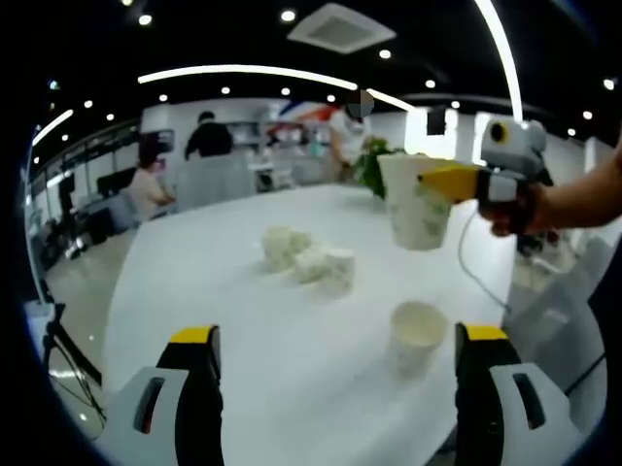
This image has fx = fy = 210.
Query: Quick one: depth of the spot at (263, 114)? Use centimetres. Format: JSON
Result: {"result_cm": 437.7}
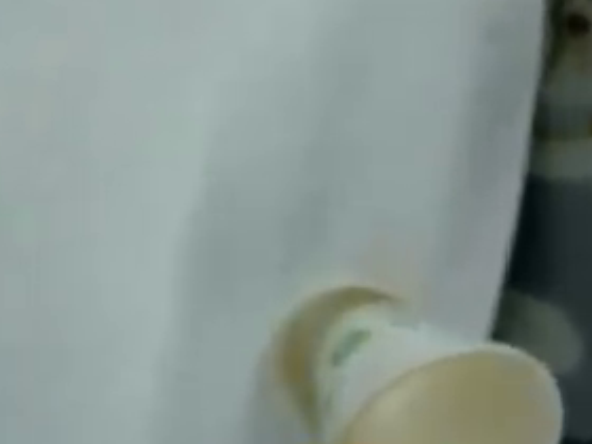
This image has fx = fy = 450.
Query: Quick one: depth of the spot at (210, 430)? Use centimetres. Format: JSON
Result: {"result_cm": 27.4}
